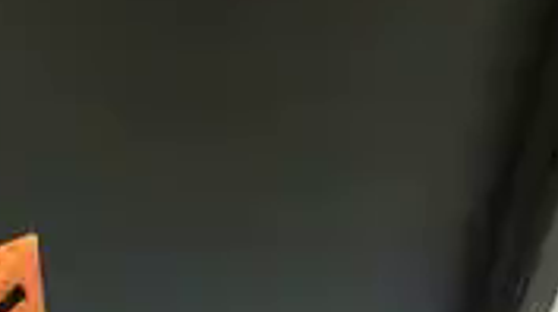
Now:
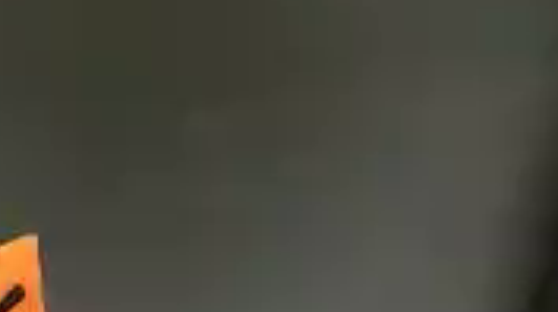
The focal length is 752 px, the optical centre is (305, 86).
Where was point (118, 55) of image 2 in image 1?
out of view
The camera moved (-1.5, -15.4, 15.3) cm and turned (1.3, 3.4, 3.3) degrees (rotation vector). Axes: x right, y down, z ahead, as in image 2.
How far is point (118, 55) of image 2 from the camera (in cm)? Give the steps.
Same point in image 1: out of view, so can't triangulate
Estimated depth ≈ 40.8 cm
